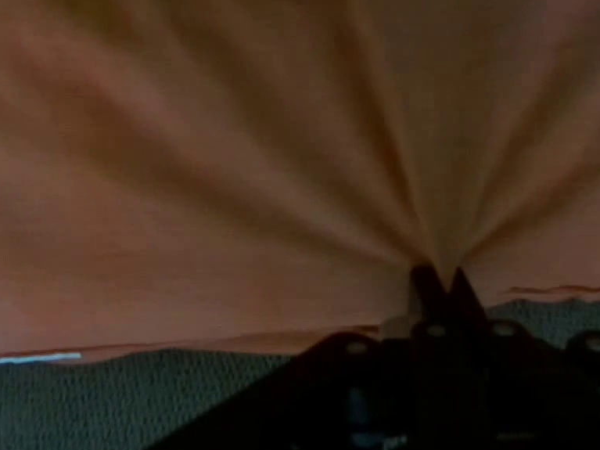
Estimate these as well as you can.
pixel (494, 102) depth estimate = 15.2 cm
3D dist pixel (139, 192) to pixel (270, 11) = 5.9 cm
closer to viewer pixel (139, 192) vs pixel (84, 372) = Pixel (139, 192)
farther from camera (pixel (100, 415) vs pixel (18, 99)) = Pixel (100, 415)
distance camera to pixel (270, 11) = 15.1 cm
